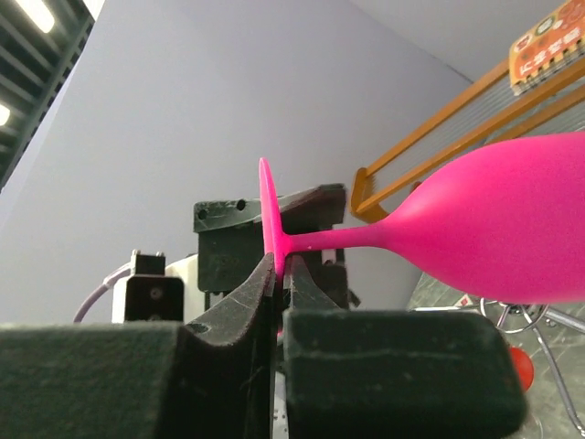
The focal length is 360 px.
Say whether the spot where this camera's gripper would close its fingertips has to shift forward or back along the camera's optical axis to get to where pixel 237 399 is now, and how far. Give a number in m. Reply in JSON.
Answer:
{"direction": "back", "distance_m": 0.093}

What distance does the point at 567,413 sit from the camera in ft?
1.57

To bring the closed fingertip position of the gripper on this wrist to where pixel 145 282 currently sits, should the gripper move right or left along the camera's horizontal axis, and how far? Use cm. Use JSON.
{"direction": "left", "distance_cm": 10.1}

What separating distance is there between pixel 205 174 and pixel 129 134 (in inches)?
6.61

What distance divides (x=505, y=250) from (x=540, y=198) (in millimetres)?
24

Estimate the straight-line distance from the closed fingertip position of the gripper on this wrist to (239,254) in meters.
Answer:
0.09

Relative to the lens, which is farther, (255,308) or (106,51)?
(106,51)

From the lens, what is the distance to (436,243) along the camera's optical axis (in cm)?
15.3

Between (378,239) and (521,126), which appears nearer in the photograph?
(378,239)

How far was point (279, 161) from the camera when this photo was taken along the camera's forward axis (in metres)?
0.80

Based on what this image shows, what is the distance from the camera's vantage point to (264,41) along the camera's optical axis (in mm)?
760

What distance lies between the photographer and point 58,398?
30 millimetres

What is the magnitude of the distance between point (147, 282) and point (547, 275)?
0.741 feet

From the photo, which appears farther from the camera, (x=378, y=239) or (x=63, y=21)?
(x=63, y=21)

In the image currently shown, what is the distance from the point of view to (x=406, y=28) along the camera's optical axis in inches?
31.37

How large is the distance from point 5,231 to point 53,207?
0.10 metres

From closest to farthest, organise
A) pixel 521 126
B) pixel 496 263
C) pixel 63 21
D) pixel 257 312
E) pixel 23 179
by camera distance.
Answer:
pixel 257 312
pixel 496 263
pixel 521 126
pixel 23 179
pixel 63 21

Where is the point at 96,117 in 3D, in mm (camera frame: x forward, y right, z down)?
(709, -404, -198)

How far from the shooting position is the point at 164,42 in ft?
2.36

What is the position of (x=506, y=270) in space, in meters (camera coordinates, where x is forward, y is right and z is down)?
(0.145, 0.084, 0.022)

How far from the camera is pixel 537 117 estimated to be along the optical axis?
0.54 meters

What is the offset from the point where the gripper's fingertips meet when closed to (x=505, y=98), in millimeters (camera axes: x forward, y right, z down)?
(275, 250, -158)

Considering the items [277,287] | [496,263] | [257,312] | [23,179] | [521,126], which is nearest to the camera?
[257,312]

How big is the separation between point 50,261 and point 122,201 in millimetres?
184

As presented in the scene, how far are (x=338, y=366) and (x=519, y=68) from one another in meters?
0.48

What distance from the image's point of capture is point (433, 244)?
15.4cm

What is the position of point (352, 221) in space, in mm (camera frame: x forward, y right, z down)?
(841, 123, 11)
